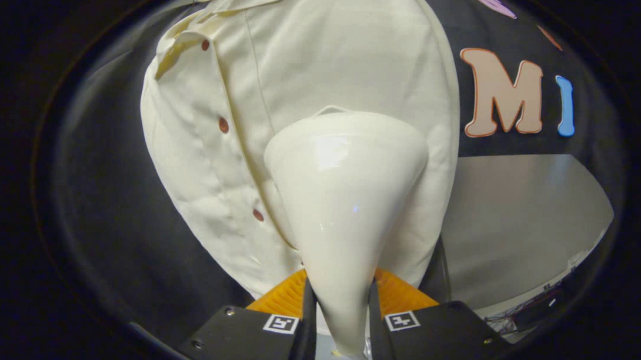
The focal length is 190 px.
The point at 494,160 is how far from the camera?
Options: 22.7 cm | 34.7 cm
22.7 cm
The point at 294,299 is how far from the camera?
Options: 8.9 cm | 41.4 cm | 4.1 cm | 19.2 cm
8.9 cm
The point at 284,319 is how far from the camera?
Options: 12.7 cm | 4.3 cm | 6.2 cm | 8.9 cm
6.2 cm
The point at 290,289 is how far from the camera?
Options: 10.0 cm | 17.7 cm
10.0 cm
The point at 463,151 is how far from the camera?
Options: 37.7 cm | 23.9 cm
37.7 cm
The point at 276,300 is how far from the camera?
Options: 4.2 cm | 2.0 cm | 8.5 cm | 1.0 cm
8.5 cm
